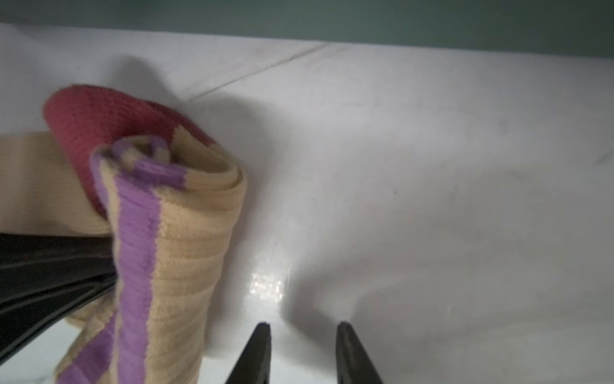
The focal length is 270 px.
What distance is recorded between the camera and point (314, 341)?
10.7 cm

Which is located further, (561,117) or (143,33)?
(143,33)

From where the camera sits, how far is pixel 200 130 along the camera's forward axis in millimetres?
106

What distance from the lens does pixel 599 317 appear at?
8.6 cm

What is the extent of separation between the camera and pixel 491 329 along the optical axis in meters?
0.093

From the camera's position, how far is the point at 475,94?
8.6 centimetres

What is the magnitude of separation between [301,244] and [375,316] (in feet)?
0.122

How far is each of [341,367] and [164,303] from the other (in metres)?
0.057

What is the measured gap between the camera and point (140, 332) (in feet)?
0.253

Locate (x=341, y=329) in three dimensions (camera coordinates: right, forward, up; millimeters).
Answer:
(11, 89, -42)

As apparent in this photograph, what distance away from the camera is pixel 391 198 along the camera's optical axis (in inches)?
3.73

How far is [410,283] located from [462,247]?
0.069 feet

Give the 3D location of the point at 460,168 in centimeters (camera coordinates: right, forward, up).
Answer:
(5.1, 8.9, 0.7)

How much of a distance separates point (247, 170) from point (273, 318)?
2.27 inches

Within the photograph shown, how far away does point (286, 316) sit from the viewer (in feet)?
0.356

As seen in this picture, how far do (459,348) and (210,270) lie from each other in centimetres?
9.0

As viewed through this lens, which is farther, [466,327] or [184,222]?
[466,327]

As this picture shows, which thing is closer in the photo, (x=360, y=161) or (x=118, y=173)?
(x=118, y=173)

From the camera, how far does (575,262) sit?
86 mm

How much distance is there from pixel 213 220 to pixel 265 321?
5.5cm

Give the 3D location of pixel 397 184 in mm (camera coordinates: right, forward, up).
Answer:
(31, 94, 3)
